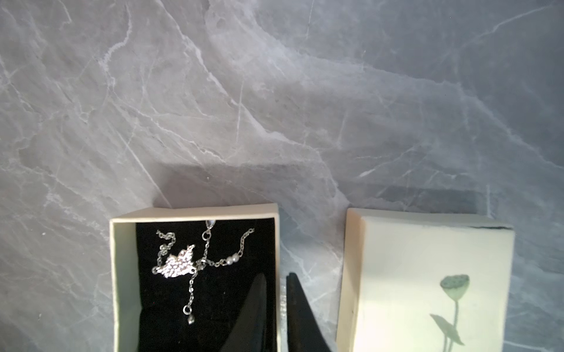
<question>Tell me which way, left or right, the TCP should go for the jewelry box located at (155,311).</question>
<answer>Left, judging by the image.</answer>
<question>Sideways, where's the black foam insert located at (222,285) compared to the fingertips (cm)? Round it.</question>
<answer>Maybe 3 cm to the left.</answer>
